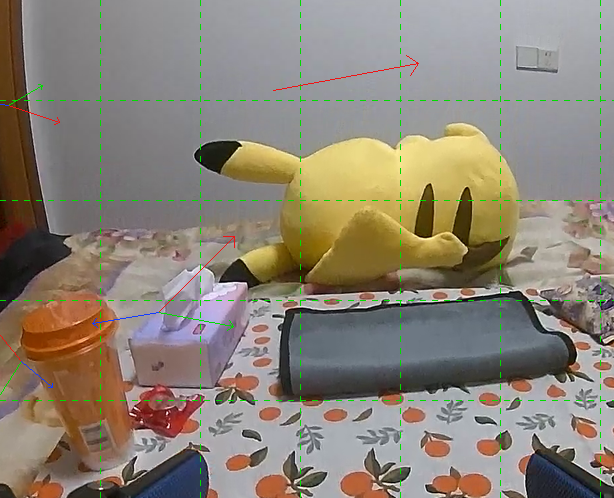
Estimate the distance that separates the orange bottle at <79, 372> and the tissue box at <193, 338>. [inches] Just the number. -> 5.9
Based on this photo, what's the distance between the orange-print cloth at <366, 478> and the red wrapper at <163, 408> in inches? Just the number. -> 7.9
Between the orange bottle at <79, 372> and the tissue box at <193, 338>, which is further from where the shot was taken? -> tissue box
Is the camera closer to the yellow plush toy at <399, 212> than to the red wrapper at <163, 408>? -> No
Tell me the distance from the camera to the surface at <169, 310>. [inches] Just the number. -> 18.7
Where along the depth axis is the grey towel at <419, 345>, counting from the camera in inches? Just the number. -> 19.9
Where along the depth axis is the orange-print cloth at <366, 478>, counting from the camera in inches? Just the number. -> 13.4
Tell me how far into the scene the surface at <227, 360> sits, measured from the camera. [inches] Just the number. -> 20.8
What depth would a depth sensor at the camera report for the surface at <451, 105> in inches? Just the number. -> 67.6
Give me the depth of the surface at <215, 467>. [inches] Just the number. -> 14.5
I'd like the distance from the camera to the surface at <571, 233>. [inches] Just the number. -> 37.4
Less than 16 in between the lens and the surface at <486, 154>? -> No
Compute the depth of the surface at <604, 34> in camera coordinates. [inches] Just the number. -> 61.8
